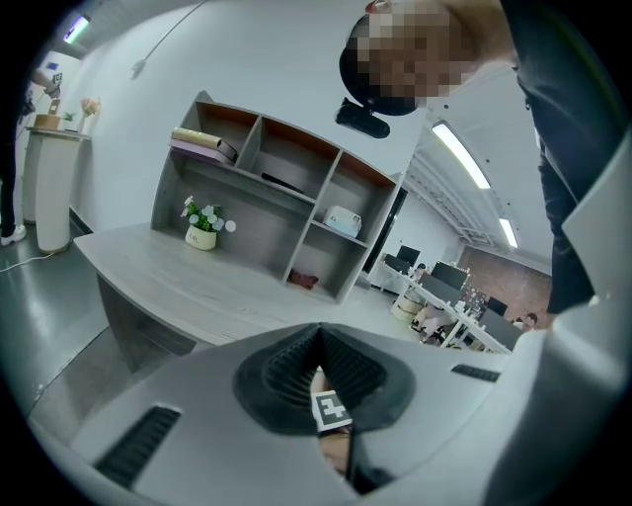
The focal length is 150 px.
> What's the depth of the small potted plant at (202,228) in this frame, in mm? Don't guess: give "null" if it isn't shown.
473 mm
